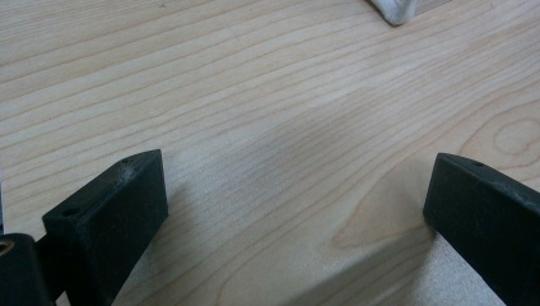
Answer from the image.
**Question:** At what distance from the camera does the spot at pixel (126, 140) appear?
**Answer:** approximately 0.108 meters

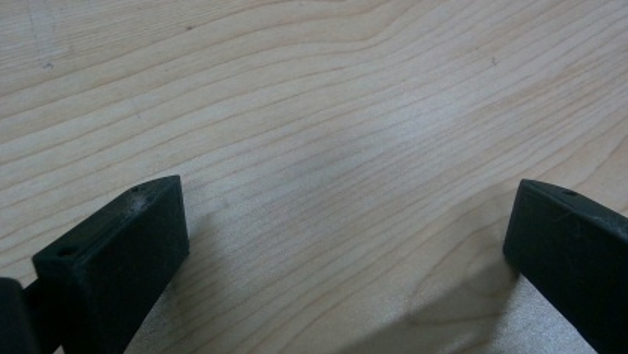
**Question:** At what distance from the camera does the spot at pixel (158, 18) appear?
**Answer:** approximately 0.136 meters

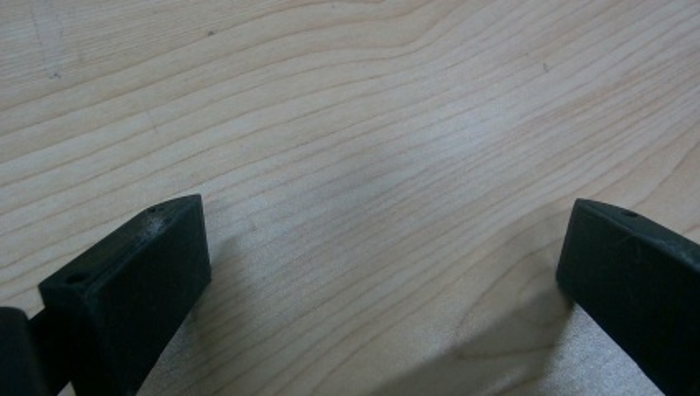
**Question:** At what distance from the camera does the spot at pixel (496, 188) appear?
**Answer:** approximately 0.107 meters

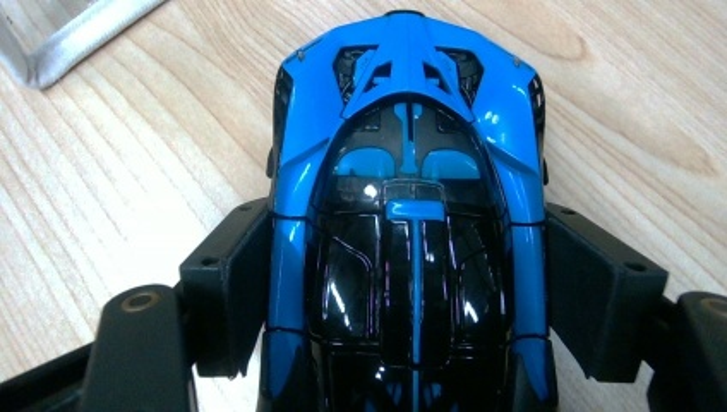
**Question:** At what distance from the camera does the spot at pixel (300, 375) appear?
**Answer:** approximately 0.069 meters

